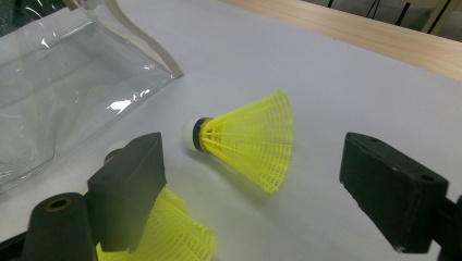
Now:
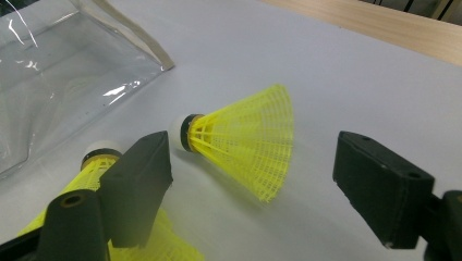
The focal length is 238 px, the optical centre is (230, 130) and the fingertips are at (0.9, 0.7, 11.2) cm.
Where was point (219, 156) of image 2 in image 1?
[228, 155]
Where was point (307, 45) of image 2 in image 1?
[305, 55]
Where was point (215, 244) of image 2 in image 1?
[224, 232]
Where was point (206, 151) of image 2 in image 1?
[216, 150]
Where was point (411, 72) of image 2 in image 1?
[400, 80]
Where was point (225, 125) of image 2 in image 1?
[232, 127]
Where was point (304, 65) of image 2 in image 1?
[303, 74]
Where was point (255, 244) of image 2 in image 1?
[260, 231]
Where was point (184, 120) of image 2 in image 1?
[196, 122]
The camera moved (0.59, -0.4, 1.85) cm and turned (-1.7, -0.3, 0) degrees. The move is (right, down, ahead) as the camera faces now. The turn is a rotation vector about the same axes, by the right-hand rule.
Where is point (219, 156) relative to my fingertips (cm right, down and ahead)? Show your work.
In image 1: (228, 155)
Lens distortion: small
With the camera's turn undone = (228, 155) rotated by (1.7, 0.3, 0) degrees = (229, 148)
Disparity in x = 229 − 219 = 10 px
Pixels from centre = 229 − 230 = -1 px
Depth = (focal length × move right − pixels from centre × move ahead) / disparity = (238 × 0.59 − (-1) × 1.85) / 10 = (140.42 − (-1.85)) / 10 = 142.27 / 10 = 14.2 cm
Right of the camera = (x − centre x) × depth / focal length = (219 − 230) × 14.2 / 238 = -0.7 cm
Down from the camera = (y − centre y) × depth / focal length = (156 − 130) × 14.2 / 238 = 1.6 cm
From the fingertips = (right, down, depth) − fingertips = (-0.7, 1.6, 14.2) − (0.9, 0.7, 11.2) = (-1.6, 0.9, 3.0) cm
Is that point where the fingertips would close? no
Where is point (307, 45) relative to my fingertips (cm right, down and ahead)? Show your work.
In image 1: (305, 55)
Lens distortion: small
With the camera's turn undone = (305, 55) rotated by (1.7, 0.3, 0) degrees = (307, 47)
Disparity in y = 47 − 45 = 2 px, too small to triangulate
Depth by eye ≈ 23.1 cm
Right of the camera = (x − centre x) × depth / focal length = (307 − 230) × 23.1 / 238 = 7.5 cm
Down from the camera = (y − centre y) × depth / focal length = (45 − 130) × 23.1 / 238 = -8.3 cm
From the fingertips = (right, down, depth) − fingertips = (7.5, -8.3, 23.1) − (0.9, 0.7, 11.2) = (6.6, -9.0, 11.9) cm
Is that point where the fingertips would close? no
